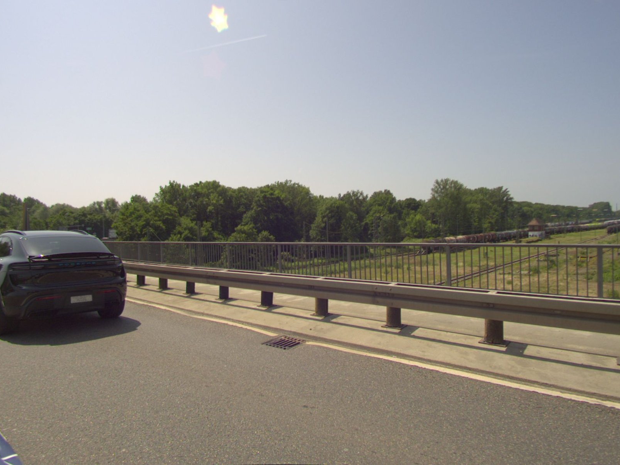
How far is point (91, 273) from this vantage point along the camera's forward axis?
5152 mm

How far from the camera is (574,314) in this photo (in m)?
41.3

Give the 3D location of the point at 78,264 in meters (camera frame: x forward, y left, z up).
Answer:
(5.02, 3.13, -0.41)

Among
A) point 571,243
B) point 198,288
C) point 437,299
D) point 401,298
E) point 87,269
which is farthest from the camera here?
point 401,298

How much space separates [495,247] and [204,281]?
18.9 ft

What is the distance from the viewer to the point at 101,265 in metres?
5.25

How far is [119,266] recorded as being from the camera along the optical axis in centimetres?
547

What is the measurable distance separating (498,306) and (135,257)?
4758 cm

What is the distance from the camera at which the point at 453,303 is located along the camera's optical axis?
46.8 m

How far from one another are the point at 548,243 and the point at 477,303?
4501cm

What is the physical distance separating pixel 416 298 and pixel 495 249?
47489 millimetres

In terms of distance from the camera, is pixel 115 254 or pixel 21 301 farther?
pixel 21 301

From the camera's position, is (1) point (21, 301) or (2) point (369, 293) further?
(2) point (369, 293)

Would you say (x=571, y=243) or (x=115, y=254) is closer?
(x=115, y=254)

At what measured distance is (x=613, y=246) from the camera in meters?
6.38

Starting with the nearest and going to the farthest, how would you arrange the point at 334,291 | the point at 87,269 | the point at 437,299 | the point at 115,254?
the point at 87,269 → the point at 115,254 → the point at 437,299 → the point at 334,291

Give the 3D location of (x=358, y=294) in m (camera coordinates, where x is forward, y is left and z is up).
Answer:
(55.35, -6.73, -8.53)

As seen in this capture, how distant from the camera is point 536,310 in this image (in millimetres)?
43243

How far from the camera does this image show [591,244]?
650cm

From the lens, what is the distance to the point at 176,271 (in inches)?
343

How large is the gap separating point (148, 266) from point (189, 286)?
315cm

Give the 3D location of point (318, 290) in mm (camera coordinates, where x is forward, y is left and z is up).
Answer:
(60357, -1207, -8726)

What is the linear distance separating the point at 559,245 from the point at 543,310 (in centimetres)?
4288
